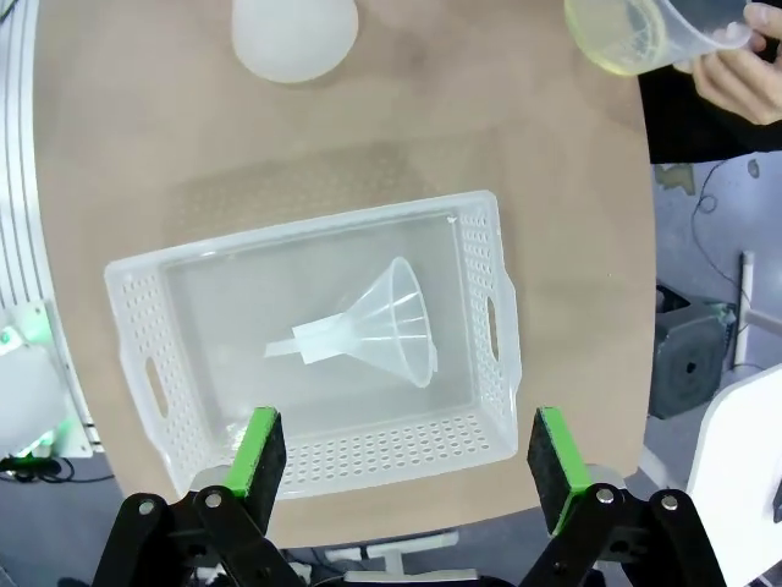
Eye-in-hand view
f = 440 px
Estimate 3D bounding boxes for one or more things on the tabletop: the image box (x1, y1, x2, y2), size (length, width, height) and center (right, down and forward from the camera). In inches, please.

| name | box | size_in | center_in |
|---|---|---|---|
| white plastic container | [105, 192, 522, 498] | [12.5, 8.3, 3.0] | [-2.6, 1.9, 13.6] |

